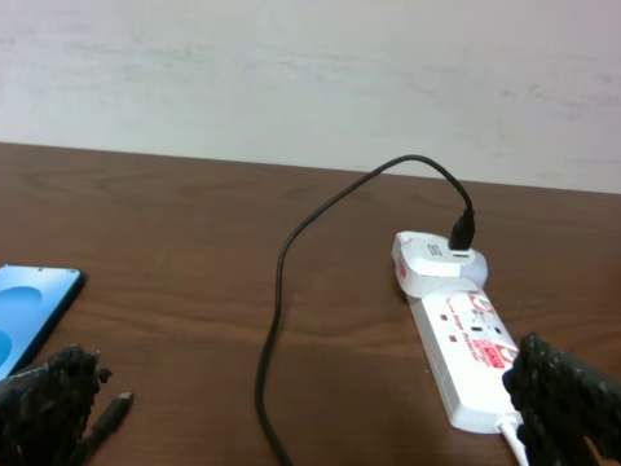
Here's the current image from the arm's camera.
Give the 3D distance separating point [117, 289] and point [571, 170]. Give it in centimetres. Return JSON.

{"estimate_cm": 61.2}

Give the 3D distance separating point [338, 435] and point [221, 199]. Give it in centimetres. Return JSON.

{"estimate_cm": 31.6}

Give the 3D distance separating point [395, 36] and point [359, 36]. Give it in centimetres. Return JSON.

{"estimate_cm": 4.4}

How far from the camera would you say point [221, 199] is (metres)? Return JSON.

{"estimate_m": 0.499}

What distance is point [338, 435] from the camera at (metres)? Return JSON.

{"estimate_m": 0.259}

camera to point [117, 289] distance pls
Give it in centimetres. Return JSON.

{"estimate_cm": 35.0}

